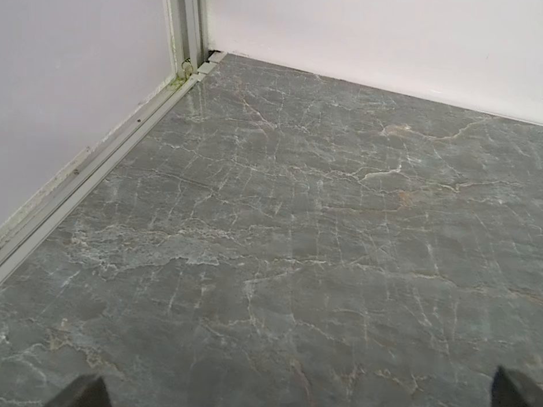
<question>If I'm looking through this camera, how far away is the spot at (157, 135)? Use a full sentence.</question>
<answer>Looking through the camera, the spot at (157, 135) is about 13.3 inches away.</answer>
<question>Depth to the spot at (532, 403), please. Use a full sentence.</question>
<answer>As far as I can tell, the spot at (532, 403) is 3.2 inches from the camera.</answer>
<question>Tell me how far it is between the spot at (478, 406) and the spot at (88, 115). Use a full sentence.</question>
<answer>The vector from the spot at (478, 406) to the spot at (88, 115) has a length of 14.2 inches.</answer>
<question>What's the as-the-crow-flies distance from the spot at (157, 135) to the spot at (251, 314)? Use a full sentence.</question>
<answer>As the crow flies, the spot at (157, 135) to the spot at (251, 314) is 7.1 inches.</answer>
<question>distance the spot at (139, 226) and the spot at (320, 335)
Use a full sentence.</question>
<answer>Going straight from the spot at (139, 226) to the spot at (320, 335) covers 5.4 inches.</answer>
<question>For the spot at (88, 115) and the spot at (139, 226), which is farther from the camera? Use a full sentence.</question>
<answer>Of the spot at (88, 115) and the spot at (139, 226), the more distant from the viewpoint is the spot at (88, 115).</answer>
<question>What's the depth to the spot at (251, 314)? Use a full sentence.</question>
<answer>From the viewpoint of this photo, the spot at (251, 314) is 9.0 inches away.</answer>
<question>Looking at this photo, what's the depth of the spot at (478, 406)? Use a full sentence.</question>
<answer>Looking through the camera, the spot at (478, 406) is about 7.8 inches away.</answer>
